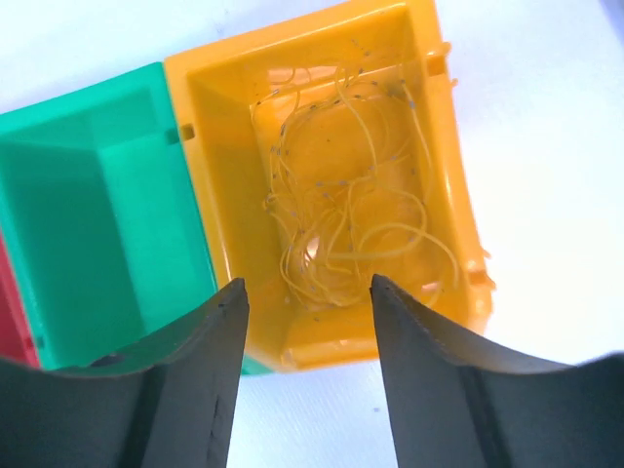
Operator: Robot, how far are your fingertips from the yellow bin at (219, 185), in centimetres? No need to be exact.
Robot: approx 7 centimeters
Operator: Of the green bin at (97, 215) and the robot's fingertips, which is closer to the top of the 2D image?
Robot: The green bin at (97, 215) is nearer the top of the 2D image than the robot's fingertips.
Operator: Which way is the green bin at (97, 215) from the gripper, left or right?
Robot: For the green bin at (97, 215), it's left.
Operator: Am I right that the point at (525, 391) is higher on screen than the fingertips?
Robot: No.
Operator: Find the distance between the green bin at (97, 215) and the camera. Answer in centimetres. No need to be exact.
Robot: 26 centimeters, roughly.
